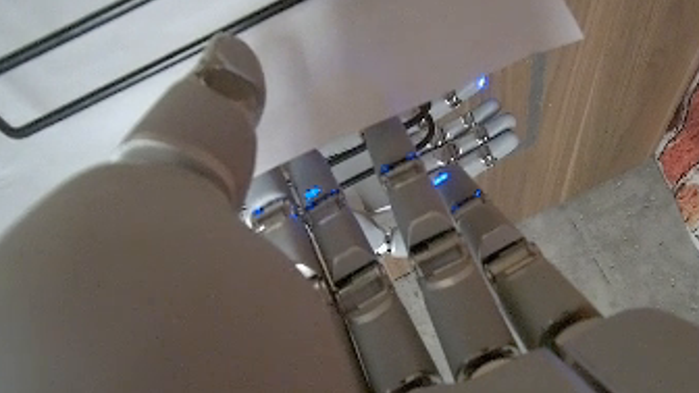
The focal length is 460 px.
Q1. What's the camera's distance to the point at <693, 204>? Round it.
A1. 72cm.

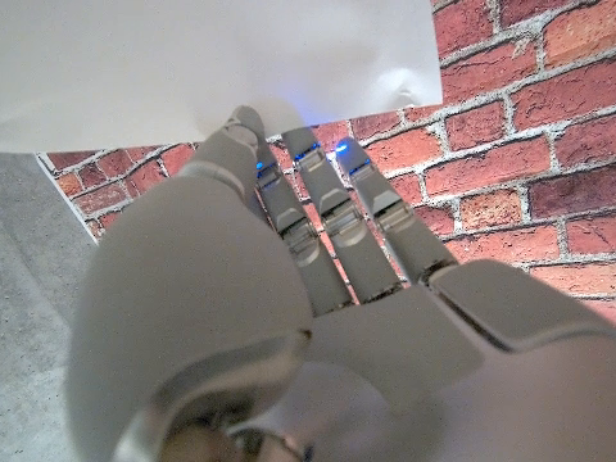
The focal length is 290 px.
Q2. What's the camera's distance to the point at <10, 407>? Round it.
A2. 66cm.

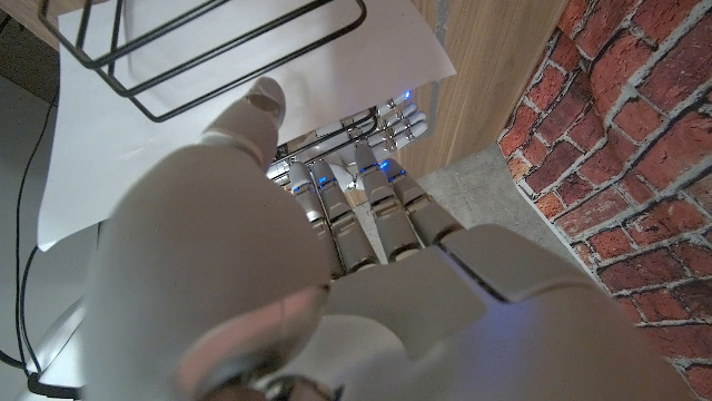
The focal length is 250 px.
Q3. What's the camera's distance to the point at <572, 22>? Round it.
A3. 44cm.

